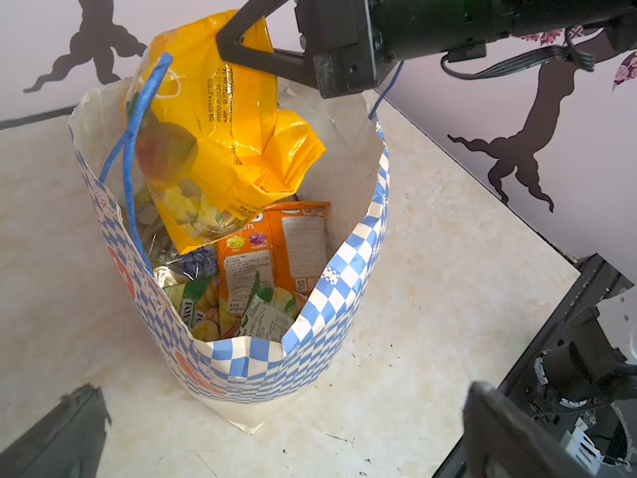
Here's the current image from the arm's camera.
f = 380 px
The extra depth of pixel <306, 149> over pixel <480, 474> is 150 mm.
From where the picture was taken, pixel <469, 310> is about 626 mm away.
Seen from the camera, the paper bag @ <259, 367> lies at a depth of 226 mm.
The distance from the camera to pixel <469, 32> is 169 mm.
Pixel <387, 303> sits 584 mm from the camera.
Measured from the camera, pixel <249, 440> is 432 mm away.
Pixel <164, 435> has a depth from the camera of 406 mm.
